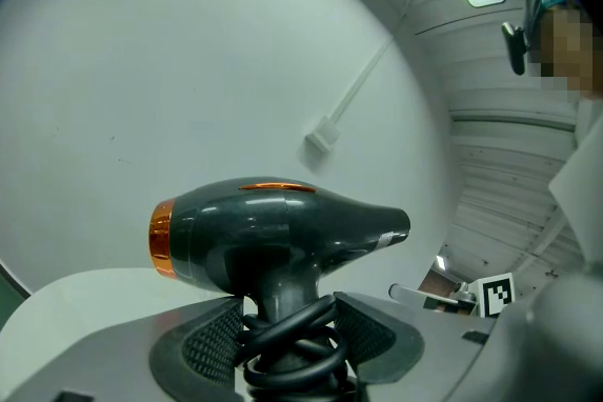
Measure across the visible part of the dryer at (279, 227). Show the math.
Real span ≈ 8.7 cm
Edge pixels: (259, 305), (291, 183)
Span in pixels = √((291 − 259)² + (305 − 183)²) = 126 px
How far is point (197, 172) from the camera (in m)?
0.39
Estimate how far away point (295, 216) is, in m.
0.10
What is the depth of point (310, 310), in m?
0.09
